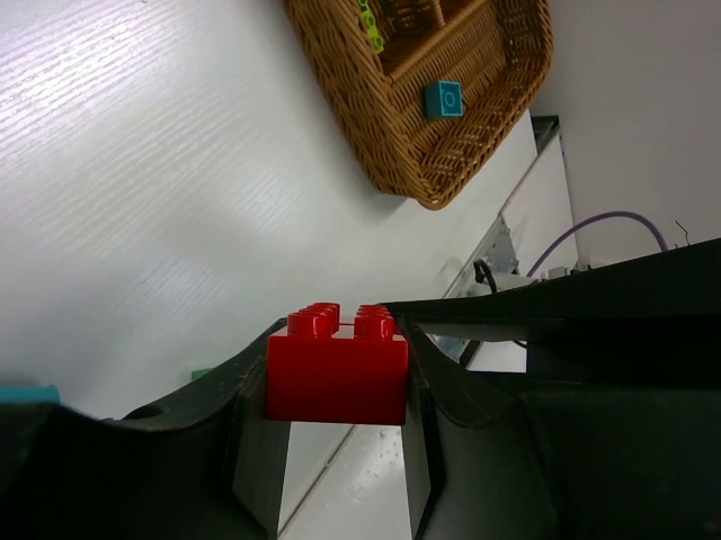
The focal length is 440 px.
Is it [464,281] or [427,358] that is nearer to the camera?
[427,358]

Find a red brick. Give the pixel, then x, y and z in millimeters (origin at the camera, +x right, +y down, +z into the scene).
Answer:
[338,366], at (-6, 23, 104)

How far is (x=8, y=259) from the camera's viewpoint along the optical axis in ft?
0.746

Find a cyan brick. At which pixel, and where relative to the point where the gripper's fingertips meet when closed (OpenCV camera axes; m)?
(443, 99), offset (0.082, -0.183, 0.274)

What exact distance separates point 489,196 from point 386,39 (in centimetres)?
26.2

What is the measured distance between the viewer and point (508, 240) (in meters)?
0.620

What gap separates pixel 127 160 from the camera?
0.854ft

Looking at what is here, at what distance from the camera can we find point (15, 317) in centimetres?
23.4

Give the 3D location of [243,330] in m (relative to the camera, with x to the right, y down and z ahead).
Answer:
(-0.093, 0.046, 0.340)

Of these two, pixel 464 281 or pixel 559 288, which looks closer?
pixel 559 288

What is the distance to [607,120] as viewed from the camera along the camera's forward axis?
2.058 ft

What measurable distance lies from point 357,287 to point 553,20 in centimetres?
45.3

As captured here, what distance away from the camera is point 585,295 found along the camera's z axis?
13.7 cm

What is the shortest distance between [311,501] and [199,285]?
250mm

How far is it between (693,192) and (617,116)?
0.525 feet

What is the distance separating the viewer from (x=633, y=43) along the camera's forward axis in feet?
1.779

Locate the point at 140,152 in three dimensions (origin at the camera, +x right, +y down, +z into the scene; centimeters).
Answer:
(-13.5, -7.1, 26.4)

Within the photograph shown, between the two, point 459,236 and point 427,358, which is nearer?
point 427,358

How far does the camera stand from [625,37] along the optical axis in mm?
542
